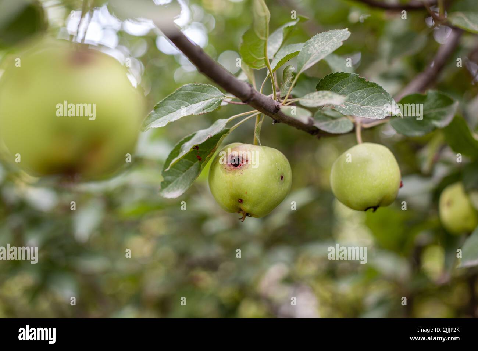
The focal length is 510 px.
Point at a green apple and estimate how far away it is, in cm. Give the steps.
Location: (250, 179)
Edges: (209, 177), (291, 181)
Span in pixels = sqrt((291 - 209)^2 + (181 - 177)^2) = 82 px
True span: about 5.8 cm
Depth = focal length * true span / span in pixels = 510 * 5.8 / 82 = 36.1 cm
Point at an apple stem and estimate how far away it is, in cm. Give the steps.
Location: (255, 129)
Edges: (254, 144), (257, 114)
Span in pixels = sqrt((257 - 254)^2 + (144 - 114)^2) = 30 px
True span: about 2.3 cm
Depth = focal length * true span / span in pixels = 510 * 2.3 / 30 = 39.1 cm
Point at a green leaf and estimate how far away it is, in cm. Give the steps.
Location: (184, 104)
Edges: (143, 122), (220, 91)
Span in pixels = sqrt((220 - 143)^2 + (122 - 91)^2) = 83 px
True span: about 5.6 cm
Depth = focal length * true span / span in pixels = 510 * 5.6 / 83 = 34.4 cm
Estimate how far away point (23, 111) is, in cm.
31.8
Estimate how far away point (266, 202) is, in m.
0.362
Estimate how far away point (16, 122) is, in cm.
32.0
